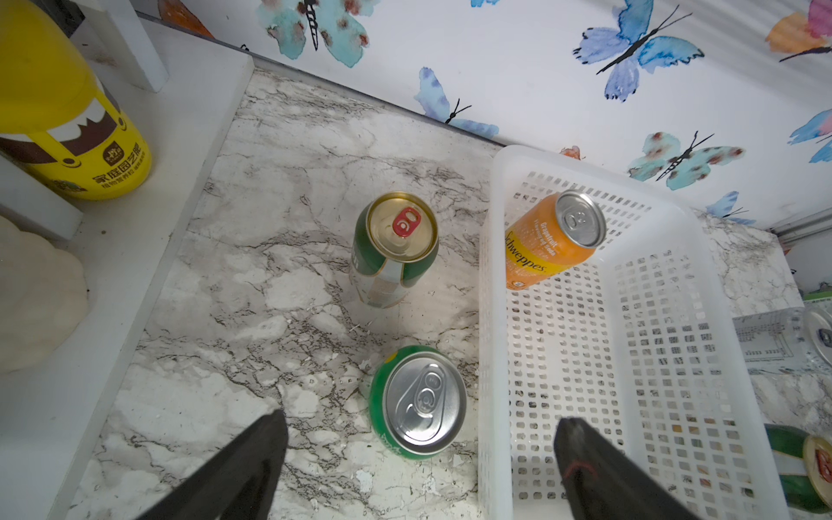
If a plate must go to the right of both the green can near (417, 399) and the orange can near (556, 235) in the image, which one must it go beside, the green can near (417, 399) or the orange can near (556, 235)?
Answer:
The orange can.
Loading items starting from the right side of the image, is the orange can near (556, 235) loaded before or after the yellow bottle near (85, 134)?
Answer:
Before.
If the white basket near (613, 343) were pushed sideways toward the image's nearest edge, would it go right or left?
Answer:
Right.
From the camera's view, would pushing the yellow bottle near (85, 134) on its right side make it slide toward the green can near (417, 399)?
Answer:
No.
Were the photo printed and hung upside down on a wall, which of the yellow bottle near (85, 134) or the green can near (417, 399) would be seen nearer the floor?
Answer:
The yellow bottle.
